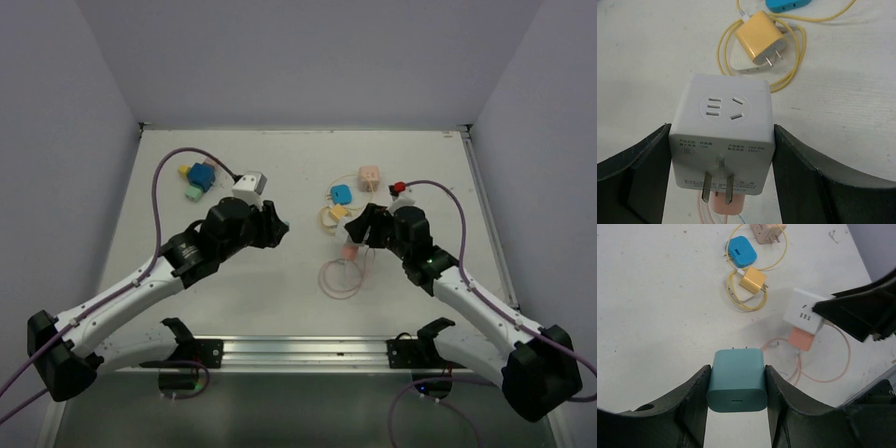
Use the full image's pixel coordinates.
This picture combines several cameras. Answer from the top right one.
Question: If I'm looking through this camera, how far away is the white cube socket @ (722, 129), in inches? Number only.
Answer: 5.1

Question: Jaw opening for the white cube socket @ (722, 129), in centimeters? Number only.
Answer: 5.5

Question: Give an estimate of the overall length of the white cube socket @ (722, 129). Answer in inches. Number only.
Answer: 3.0

